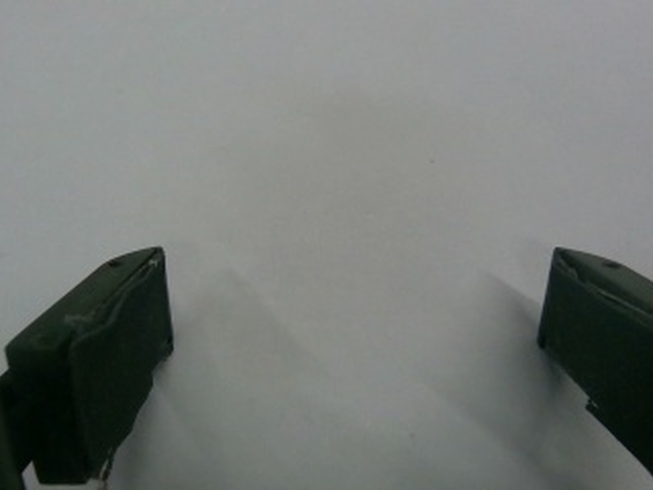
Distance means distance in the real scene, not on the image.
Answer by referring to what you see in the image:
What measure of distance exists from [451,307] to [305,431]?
1.78 inches

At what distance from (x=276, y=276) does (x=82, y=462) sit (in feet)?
0.195

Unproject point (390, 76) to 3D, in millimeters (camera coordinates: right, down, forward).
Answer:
(21, -54, 143)

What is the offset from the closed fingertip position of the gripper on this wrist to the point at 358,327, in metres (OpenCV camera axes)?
(0.001, 0.013, -0.006)

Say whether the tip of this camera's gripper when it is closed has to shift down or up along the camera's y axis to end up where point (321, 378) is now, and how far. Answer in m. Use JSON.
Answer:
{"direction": "down", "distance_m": 0.024}

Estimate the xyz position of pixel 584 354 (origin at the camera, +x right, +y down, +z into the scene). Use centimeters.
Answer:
(4.4, 1.9, 7.7)

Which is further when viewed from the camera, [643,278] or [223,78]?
[223,78]

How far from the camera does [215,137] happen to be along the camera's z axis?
130mm

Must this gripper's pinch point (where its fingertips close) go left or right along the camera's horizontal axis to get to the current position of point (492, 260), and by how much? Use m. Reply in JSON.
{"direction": "right", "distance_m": 0.036}

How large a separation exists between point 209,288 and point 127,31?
102 mm

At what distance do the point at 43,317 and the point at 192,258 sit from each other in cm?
5.1

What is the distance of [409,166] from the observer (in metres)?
0.127

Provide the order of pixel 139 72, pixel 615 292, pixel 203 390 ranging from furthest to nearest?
pixel 139 72
pixel 203 390
pixel 615 292

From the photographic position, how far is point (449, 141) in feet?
0.431

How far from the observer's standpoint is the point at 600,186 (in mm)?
126

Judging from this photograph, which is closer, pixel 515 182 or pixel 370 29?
pixel 515 182

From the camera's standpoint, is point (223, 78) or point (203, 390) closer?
point (203, 390)

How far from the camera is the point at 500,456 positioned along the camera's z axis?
9.4 centimetres

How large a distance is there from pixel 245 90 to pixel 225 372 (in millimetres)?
87

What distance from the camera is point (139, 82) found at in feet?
0.459

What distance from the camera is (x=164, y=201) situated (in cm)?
12.1

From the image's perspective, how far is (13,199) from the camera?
0.395 ft

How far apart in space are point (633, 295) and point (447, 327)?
0.044 m

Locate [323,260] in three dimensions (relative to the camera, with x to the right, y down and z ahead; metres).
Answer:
(-0.001, 0.004, 0.114)

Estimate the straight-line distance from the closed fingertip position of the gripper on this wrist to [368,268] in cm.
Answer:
0.4

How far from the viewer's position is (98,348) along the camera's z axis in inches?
2.50

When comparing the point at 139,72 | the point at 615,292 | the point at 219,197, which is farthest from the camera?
the point at 139,72
